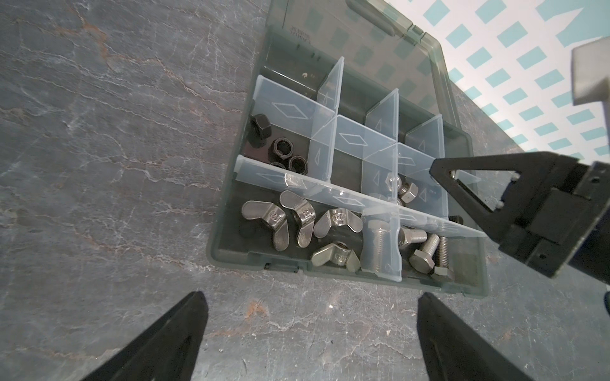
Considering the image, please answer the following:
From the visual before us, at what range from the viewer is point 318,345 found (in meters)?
0.197

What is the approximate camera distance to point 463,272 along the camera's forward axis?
26.3 centimetres

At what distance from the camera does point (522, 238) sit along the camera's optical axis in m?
0.139

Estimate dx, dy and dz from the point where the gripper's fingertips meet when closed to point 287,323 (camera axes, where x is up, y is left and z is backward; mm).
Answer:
(-66, 19, -96)

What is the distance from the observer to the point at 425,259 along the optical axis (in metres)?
0.244

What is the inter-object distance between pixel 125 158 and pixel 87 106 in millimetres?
46

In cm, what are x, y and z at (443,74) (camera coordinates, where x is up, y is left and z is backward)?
(17.7, -23.3, -36.9)

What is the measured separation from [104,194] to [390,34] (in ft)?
1.400

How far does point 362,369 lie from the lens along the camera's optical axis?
210mm

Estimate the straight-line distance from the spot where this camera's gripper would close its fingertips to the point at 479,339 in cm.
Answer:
6.0

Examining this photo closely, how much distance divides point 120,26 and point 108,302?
0.212m

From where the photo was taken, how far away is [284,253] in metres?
0.199

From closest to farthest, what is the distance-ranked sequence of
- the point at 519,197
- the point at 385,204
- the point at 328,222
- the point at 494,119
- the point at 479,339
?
the point at 479,339
the point at 519,197
the point at 385,204
the point at 328,222
the point at 494,119

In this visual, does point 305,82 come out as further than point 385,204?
Yes

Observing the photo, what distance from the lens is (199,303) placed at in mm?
96

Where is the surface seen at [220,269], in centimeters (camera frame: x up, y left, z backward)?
(-6.7, 7.4, -17.8)

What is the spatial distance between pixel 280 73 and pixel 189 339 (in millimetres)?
233

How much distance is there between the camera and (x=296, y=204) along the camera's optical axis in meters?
0.198

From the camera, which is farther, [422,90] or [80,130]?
[422,90]

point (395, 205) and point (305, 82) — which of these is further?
point (305, 82)

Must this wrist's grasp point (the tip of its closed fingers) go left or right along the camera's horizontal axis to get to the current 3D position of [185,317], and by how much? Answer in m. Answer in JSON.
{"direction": "left", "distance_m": 0.050}

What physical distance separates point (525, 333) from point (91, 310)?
21.22 inches

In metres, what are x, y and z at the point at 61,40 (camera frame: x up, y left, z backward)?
(0.105, 0.195, -0.167)

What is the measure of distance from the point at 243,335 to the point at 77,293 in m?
0.115

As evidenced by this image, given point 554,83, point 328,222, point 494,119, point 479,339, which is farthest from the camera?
point 494,119

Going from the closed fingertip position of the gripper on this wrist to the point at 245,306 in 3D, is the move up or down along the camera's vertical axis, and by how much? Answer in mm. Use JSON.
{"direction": "down", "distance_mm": 46}

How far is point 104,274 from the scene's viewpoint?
147 millimetres
